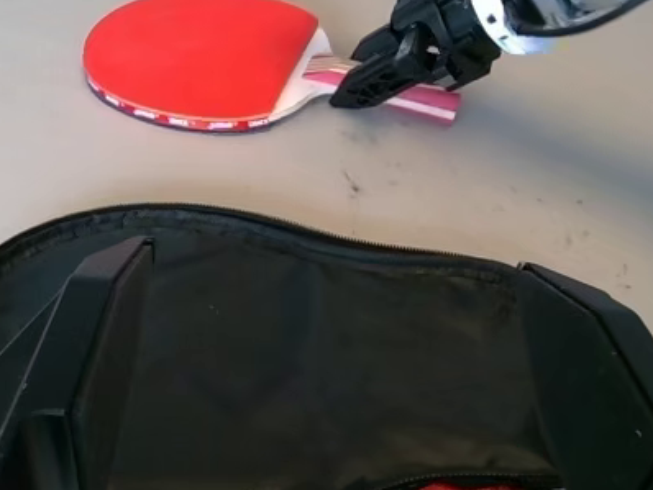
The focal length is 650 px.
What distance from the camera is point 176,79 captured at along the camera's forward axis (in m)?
0.413

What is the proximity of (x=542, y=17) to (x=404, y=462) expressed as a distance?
0.219 m

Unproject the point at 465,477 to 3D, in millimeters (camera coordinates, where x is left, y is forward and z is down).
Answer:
(-51, 244, 86)

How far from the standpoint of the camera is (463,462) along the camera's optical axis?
250 millimetres

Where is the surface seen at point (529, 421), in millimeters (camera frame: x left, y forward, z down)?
(-80, 265, 71)

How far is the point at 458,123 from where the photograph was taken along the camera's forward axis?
41.9 centimetres

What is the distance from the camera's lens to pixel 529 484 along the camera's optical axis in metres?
0.242

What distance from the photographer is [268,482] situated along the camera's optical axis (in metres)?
0.238

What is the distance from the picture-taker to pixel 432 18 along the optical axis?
359 mm

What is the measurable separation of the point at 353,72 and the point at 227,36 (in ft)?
0.359

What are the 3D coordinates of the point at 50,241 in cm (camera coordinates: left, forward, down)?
(13.0, 29.5, -0.2)

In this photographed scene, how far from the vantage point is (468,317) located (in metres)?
0.299

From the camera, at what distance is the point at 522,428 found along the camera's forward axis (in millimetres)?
263

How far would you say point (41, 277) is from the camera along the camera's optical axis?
283mm
